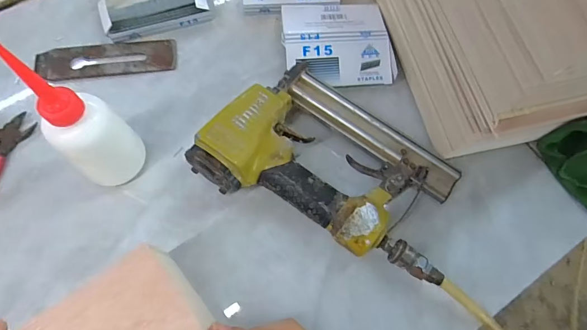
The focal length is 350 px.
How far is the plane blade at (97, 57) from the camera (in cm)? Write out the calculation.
Edges: (34, 66), (176, 53)
Real span ≈ 17.0 cm
Span in pixels = sqrt((176 - 34)^2 + (66 - 53)^2) = 143 px
Distance from the camera = focal length * real span / span in pixels = 350 * 17.0 / 143 = 41.6 cm
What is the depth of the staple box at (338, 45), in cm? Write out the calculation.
Edges: (283, 45), (391, 45)
Real span ≈ 13.1 cm
Span in pixels = 391 - 283 = 108 px
Distance from the camera = focal length * real span / span in pixels = 350 * 13.1 / 108 = 42.5 cm
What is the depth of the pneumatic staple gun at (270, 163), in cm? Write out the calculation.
Edges: (185, 156), (444, 276)
Real span ≈ 28.8 cm
Span in pixels = sqrt((444 - 185)^2 + (276 - 156)^2) = 285 px
Distance from the camera = focal length * real span / span in pixels = 350 * 28.8 / 285 = 35.4 cm
